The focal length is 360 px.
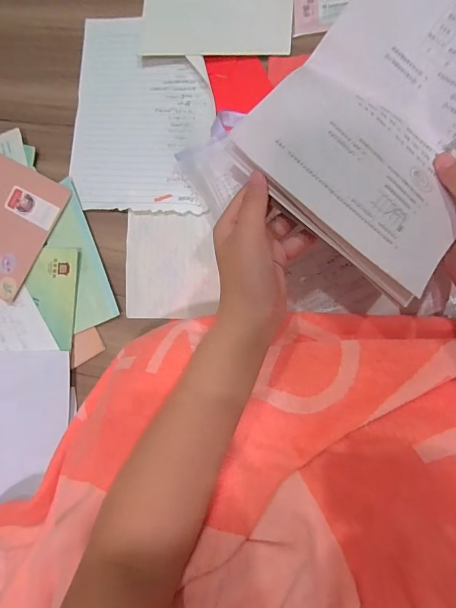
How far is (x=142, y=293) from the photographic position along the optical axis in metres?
0.498

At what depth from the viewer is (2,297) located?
20.14 inches

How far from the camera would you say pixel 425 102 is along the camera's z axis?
12.00 inches

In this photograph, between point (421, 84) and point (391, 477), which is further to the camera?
point (391, 477)

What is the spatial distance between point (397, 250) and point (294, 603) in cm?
31.1

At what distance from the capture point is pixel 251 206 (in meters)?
0.273

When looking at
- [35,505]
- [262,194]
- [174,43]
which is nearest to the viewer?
[262,194]

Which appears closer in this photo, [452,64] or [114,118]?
[452,64]

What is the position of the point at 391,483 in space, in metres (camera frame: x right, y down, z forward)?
(0.150, 0.164, 0.334)

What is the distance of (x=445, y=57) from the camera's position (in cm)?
29.5

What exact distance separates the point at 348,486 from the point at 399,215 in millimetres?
258

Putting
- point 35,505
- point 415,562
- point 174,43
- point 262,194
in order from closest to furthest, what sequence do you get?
point 262,194
point 415,562
point 35,505
point 174,43

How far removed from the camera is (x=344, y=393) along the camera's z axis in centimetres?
36.6

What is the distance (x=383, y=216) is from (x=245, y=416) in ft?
0.706

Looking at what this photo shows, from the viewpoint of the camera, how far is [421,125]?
30.9 centimetres

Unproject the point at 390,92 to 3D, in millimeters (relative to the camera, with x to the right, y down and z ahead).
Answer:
(137, -179, 308)

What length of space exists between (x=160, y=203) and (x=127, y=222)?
55mm

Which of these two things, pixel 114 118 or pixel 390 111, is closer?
pixel 390 111

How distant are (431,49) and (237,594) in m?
0.471

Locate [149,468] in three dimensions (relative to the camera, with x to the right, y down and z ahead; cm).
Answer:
(-5.9, 12.2, 27.0)

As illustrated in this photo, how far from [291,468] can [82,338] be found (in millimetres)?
326

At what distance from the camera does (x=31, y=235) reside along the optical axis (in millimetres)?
706

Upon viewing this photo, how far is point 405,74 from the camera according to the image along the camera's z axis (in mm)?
305
